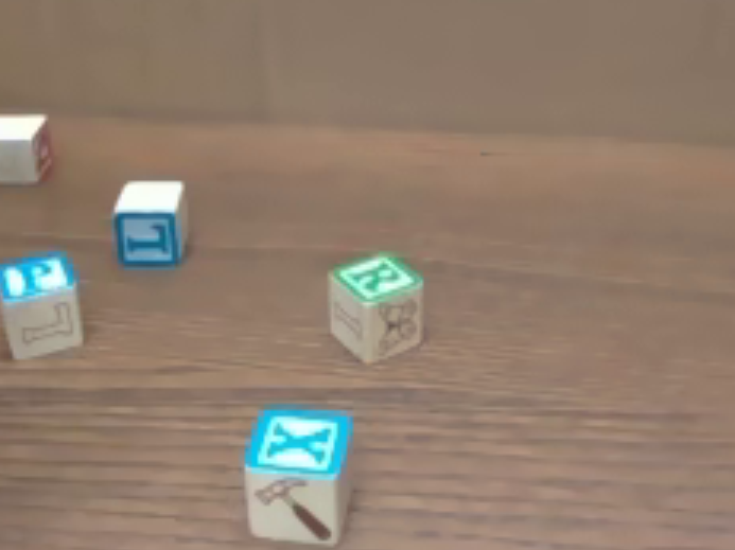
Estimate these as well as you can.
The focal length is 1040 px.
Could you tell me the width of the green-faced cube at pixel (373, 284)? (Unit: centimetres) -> Just about 4 cm.
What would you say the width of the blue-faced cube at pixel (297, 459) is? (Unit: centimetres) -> The blue-faced cube at pixel (297, 459): about 3 cm.
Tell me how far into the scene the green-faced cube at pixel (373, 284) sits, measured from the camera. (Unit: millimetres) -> Close to 419 mm.
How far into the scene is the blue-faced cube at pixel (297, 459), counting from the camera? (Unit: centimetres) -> That's 33 cm.
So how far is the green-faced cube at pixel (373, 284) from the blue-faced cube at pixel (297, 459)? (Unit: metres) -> Around 0.11 m.
